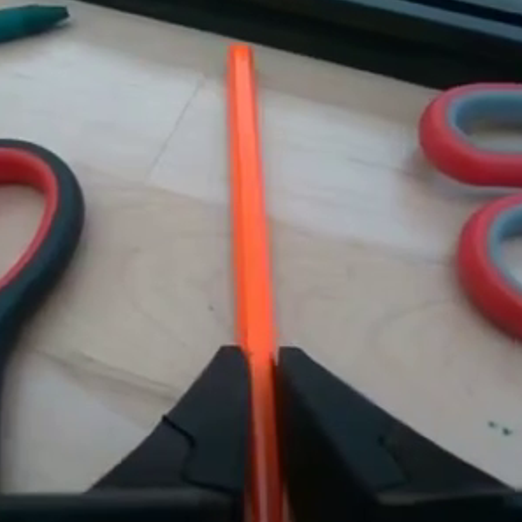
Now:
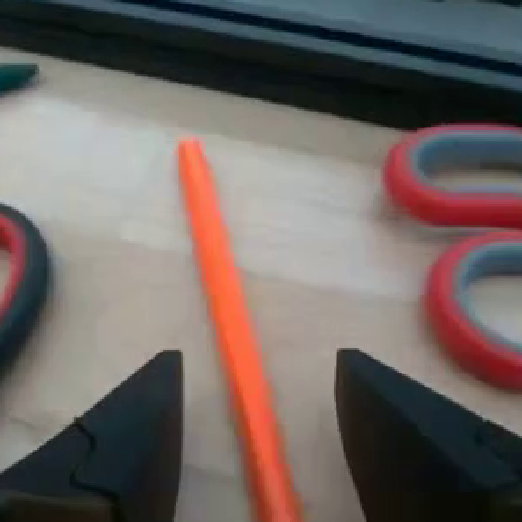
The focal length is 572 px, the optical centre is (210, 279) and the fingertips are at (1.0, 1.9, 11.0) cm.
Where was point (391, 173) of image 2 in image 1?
[427, 128]
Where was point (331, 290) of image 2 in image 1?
[361, 245]
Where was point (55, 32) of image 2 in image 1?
out of view
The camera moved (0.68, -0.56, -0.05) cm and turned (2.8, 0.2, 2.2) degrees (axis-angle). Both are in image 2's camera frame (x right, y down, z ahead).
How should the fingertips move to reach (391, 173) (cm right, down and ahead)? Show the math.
Same point in image 1: (427, 128)
Lens distortion: small
Corrected for the turn = (427, 128) rotated by (-2.8, -0.2, -2.2) degrees = (417, 150)
Disparity in x = 417 - 391 = 26 px
Pixels from centre = 417 - 210 = 207 px
Depth = (focal length · move right - pixels from centre · move ahead) / disparity = (572 · 0.68 - 207 · (-0.05)) / 26 = (388.96 - (-10.35)) / 26 = 399.31 / 26 = 15.4 cm
Right of the camera = (x - centre x) · depth / focal length = (391 - 210) · 15.4 / 572 = 4.9 cm
Down from the camera = (y - centre y) · depth / focal length = (173 - 279) · 15.4 / 572 = -2.9 cm
From the fingertips = (right, down, depth) - fingertips = (4.9, -2.9, 15.4) - (1.0, 1.9, 11.0) = (3.9, -4.8, 4.4) cm
Would the fingertips close on that exact spot? no
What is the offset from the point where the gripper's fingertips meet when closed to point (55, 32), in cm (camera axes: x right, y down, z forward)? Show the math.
Same point in image 1: out of view, so can't triangulate
Depth ≈ 18.6 cm
Right of the camera = (x - centre x) · depth / focal length = (55 - 210) · 18.6 / 572 = -5.0 cm
Down from the camera = (y - centre y) · depth / focal length = (32 - 279) · 18.6 / 572 = -8.0 cm
From the fingertips = (right, down, depth) - fingertips = (-5.0, -8.0, 18.6) - (1.0, 1.9, 11.0) = (-6.0, -9.9, 7.6) cm
Would the fingertips close on that exact spot? no
